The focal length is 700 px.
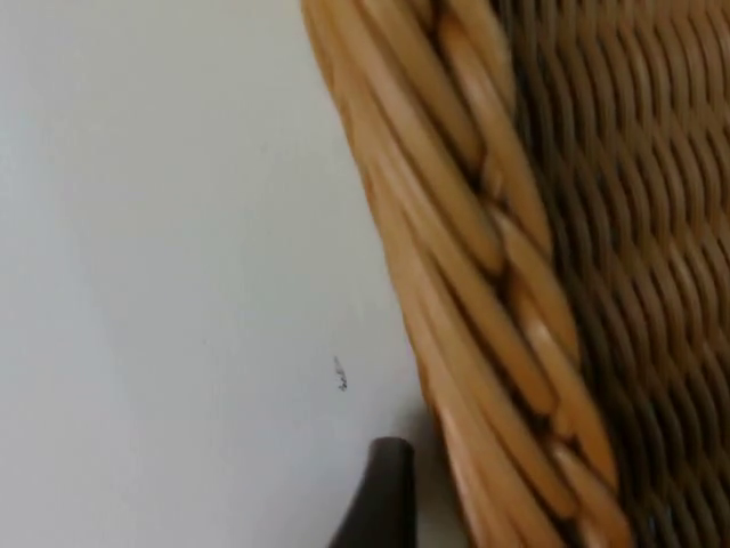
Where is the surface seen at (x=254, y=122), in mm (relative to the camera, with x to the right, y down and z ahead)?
(-21, -30, 130)

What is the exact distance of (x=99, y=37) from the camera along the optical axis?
118 mm

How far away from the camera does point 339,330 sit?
13.2 cm

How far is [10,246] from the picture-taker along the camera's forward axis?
113 mm

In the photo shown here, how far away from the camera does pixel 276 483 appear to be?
0.127m

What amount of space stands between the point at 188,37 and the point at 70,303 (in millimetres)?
51

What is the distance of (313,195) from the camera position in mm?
133

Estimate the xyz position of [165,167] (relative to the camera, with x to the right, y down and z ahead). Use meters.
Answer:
(-0.036, -0.021, 0.123)

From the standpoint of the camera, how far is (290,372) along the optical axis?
12.8 centimetres

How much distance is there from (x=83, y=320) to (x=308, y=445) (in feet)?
0.147

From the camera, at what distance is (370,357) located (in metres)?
0.133

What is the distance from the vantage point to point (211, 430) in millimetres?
123

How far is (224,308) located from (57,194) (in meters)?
0.033

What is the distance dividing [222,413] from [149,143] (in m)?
0.049

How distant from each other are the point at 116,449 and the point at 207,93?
6.4cm

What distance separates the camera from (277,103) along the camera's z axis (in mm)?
131

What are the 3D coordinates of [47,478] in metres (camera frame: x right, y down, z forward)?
(-0.052, 0.031, 0.113)

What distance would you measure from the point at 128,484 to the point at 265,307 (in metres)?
0.037
